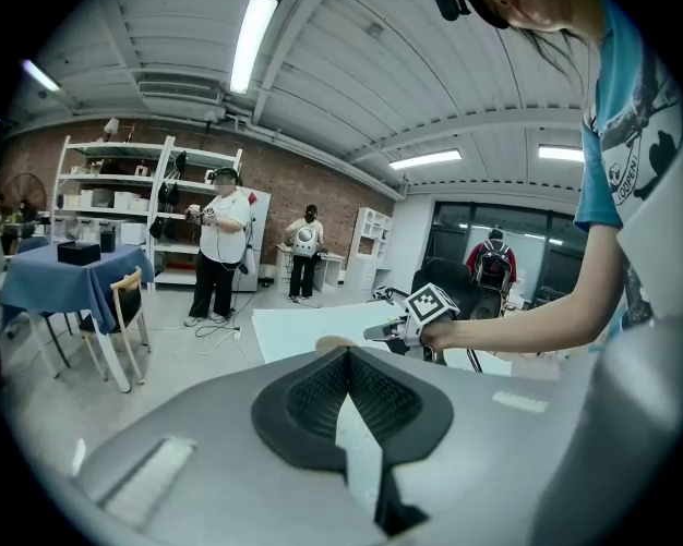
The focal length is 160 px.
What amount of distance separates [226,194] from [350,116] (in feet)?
6.586

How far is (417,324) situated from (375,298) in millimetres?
3222

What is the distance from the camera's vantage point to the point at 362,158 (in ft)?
8.841

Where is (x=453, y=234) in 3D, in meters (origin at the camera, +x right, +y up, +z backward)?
(2.629, 0.889, -3.366)

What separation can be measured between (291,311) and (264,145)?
3087mm

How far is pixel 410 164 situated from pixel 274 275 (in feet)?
9.832

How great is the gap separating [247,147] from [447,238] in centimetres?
451.7

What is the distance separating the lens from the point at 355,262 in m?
3.668

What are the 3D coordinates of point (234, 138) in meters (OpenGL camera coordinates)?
(-1.781, 2.177, -1.955)

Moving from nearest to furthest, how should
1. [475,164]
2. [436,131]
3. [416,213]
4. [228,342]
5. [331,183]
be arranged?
[228,342]
[436,131]
[475,164]
[331,183]
[416,213]

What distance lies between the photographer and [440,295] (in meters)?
0.275

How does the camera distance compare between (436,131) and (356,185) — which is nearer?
(436,131)

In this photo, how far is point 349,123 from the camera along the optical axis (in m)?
1.974

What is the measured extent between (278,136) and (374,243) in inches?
121.97

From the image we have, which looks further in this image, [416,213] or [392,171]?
[416,213]

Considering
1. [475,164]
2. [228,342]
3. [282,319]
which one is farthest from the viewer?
[475,164]

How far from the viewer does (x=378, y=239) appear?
3960mm

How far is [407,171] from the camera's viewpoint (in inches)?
122.11

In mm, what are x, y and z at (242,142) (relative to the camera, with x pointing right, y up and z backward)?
(-1658, 2155, -2054)

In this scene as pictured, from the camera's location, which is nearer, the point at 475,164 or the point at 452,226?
the point at 475,164

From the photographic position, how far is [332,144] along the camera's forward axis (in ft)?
8.761

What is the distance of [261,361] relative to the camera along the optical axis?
119.3cm

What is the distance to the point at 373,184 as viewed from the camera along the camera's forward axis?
132.97 inches
